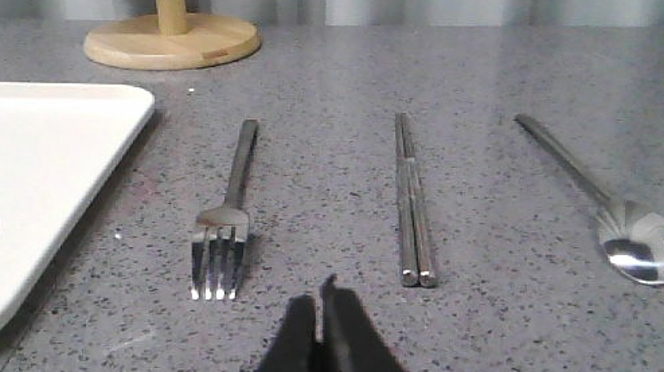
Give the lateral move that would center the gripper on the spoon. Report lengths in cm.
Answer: Right 14 centimetres.
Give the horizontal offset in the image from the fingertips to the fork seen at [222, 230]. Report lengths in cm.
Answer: Left 4 centimetres.
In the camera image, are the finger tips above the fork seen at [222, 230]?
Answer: No.
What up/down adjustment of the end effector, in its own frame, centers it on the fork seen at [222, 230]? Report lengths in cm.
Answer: Down 6 centimetres.
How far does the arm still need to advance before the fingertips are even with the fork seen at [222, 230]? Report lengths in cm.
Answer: 16 centimetres.
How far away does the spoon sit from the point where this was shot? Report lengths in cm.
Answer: 29 centimetres.
